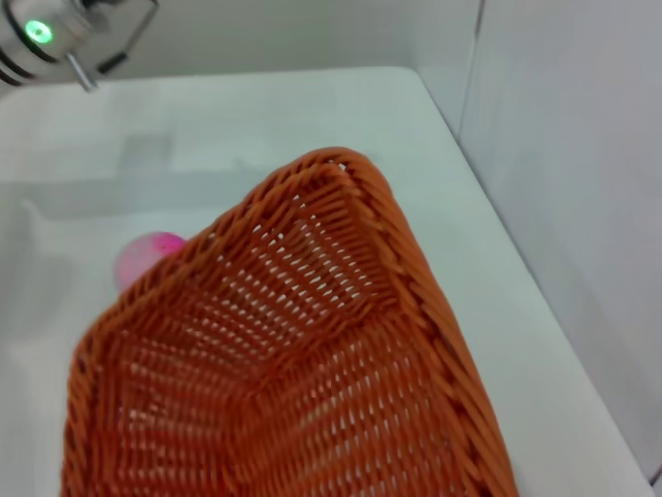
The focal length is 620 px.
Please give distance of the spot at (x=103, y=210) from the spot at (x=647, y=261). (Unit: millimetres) About 423 mm
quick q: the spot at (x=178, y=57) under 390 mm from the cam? No
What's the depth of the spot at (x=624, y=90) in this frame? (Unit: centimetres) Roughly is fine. About 35 cm
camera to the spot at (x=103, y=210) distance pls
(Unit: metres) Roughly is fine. About 0.55 m
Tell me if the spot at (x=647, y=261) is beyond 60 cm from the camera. No
